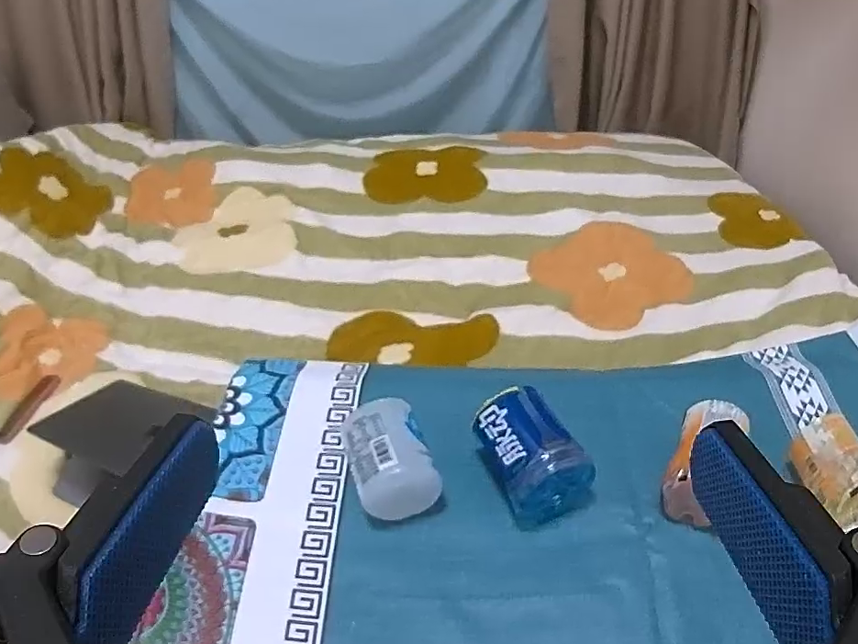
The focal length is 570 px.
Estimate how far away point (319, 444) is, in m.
0.445
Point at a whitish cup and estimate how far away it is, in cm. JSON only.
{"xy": [391, 457], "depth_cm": 36.8}
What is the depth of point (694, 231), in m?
1.042
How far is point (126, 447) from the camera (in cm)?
54.6
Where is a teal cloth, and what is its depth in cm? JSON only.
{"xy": [508, 635], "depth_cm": 31.0}
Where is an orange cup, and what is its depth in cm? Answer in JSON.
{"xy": [676, 473], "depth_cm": 36.2}
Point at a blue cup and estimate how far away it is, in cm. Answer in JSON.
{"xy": [533, 457], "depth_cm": 36.6}
